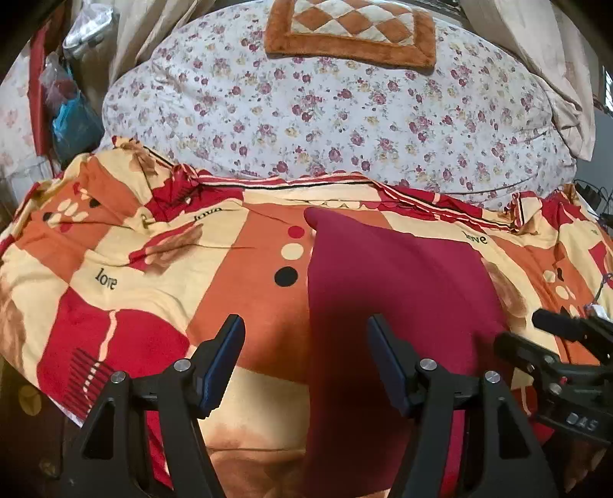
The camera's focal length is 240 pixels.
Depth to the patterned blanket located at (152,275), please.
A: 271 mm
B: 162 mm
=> A
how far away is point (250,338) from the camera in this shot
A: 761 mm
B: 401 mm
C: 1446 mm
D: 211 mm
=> D
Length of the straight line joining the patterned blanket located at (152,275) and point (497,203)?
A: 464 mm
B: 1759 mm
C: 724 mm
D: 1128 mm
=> C
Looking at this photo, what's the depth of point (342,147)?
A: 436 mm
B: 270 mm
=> A
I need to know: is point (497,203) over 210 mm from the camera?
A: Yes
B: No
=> A
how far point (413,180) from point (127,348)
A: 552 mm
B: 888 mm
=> A
